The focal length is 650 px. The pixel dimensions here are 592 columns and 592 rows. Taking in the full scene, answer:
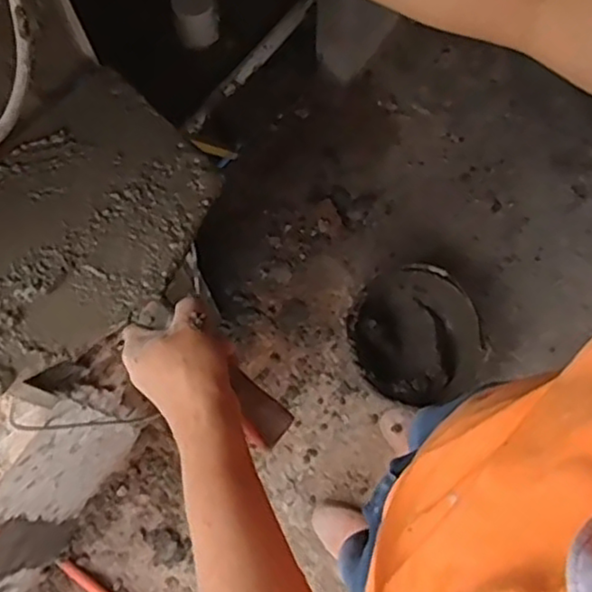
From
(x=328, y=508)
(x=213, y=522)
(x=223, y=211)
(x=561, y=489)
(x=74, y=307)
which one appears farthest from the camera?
(x=223, y=211)

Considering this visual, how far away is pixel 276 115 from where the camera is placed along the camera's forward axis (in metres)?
1.66

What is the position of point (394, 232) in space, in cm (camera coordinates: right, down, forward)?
(23.4, -15.6, 153.2)

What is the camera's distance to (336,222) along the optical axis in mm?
1543

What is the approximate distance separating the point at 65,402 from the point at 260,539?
0.62 metres

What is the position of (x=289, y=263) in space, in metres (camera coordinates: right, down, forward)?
(-0.015, -0.082, 1.517)

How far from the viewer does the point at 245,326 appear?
1474mm

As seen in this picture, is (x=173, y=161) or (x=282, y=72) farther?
(x=282, y=72)

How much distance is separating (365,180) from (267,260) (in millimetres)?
311

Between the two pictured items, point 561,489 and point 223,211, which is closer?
point 561,489

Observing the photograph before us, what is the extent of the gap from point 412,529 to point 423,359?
39.36 inches

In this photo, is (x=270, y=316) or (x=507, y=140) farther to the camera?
(x=507, y=140)

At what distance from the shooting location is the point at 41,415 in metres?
0.95

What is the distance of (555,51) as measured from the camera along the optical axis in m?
0.32

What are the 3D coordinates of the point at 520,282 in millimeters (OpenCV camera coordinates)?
(513, -38, 1495)

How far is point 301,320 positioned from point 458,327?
0.34 metres

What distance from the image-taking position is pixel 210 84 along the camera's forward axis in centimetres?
177.0

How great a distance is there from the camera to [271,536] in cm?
43.9

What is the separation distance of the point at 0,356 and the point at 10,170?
0.15m

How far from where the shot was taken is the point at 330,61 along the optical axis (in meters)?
1.58

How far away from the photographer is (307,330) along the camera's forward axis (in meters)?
1.48

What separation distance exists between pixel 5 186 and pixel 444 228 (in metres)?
1.18

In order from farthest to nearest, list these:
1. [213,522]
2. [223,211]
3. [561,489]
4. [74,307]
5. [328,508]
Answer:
1. [223,211]
2. [328,508]
3. [74,307]
4. [213,522]
5. [561,489]
